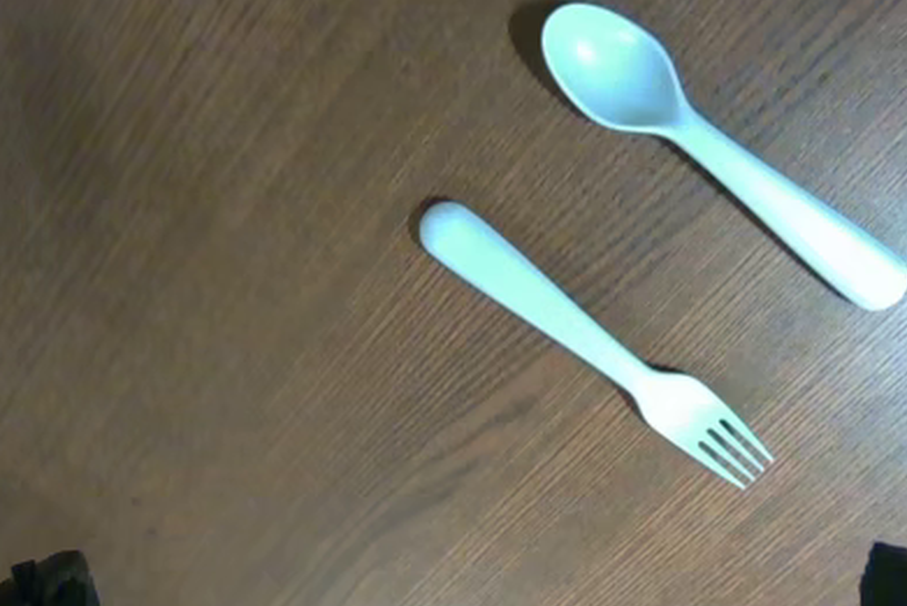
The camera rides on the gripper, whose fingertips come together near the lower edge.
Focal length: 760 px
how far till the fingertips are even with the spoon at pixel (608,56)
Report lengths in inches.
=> 7.9 inches.
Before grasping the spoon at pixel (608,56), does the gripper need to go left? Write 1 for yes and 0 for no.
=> 0
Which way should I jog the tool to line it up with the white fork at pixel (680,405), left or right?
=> Right, judging by the image.
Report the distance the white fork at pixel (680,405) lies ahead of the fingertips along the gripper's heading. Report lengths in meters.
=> Close to 0.180 meters.
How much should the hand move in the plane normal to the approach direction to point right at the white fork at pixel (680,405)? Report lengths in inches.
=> Move the gripper 3.3 inches to the right and 3.2 inches down.
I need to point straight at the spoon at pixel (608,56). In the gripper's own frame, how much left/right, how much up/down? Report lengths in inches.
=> The alignment correction needed for the spoon at pixel (608,56) in gripper coordinates is 2.0 inches to the right and 1.8 inches up.
